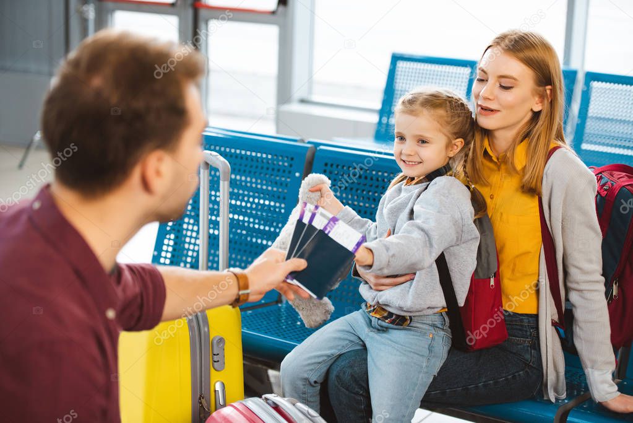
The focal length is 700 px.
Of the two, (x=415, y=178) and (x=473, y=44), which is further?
(x=473, y=44)

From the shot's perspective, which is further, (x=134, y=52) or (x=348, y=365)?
(x=348, y=365)

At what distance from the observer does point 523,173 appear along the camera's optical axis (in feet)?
6.68

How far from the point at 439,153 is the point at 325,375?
0.73 meters

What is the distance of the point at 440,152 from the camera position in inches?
78.8

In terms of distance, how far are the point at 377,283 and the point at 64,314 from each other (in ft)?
3.59

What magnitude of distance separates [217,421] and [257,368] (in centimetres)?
68

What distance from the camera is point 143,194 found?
1.24 metres

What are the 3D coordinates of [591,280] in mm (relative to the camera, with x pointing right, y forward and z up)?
(771, 1972, -193)

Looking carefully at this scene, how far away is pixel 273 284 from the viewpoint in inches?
67.3

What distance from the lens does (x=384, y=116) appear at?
4.25m

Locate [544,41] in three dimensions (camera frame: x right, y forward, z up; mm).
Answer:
(661, 2039, 492)

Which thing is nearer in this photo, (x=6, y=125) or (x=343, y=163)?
(x=343, y=163)

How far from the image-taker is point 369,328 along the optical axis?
2.07 m

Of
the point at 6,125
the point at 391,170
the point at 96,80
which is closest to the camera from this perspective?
the point at 96,80

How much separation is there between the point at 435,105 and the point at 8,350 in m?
1.32

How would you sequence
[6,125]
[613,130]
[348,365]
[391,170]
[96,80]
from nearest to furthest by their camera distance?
[96,80]
[348,365]
[391,170]
[613,130]
[6,125]

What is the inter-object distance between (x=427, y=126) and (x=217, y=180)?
42.6 inches

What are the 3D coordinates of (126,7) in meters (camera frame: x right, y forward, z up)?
(-2.09, 7.71, 2.24)

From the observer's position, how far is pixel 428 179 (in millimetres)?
2020

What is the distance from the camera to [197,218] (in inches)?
112

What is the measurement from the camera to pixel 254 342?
8.08ft

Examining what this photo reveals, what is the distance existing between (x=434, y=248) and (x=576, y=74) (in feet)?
7.72
